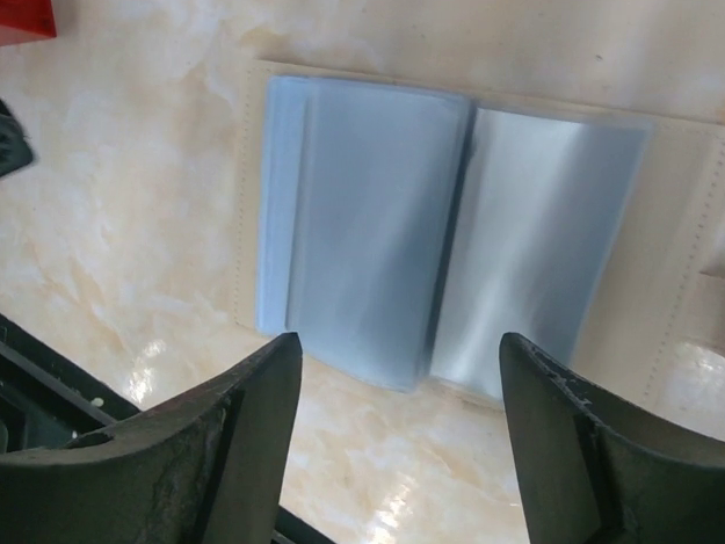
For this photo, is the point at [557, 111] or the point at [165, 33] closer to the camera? point at [557, 111]
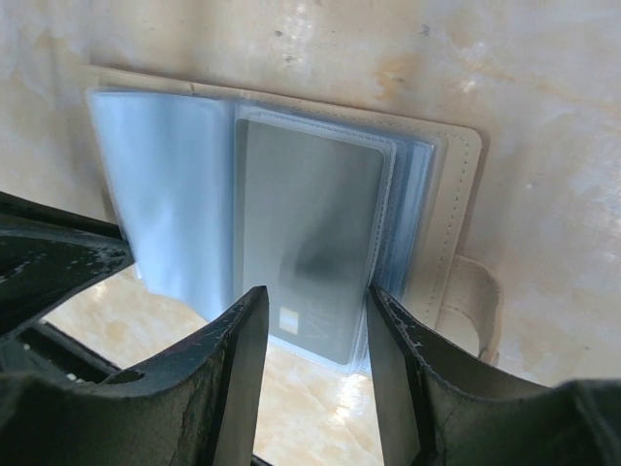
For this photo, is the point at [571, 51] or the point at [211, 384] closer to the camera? point at [211, 384]
